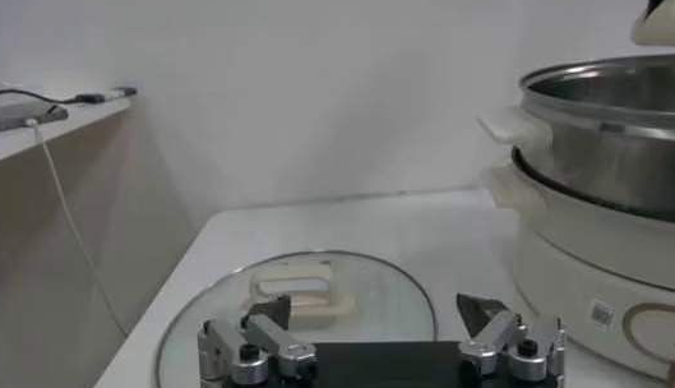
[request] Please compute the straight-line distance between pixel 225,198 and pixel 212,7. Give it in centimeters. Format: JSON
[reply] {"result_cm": 30.5}
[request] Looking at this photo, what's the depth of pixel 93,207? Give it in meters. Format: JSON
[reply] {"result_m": 0.758}
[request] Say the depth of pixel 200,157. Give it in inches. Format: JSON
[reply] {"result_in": 28.1}
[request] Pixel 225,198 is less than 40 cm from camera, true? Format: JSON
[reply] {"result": false}
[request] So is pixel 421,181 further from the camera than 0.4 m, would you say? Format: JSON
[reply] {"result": true}
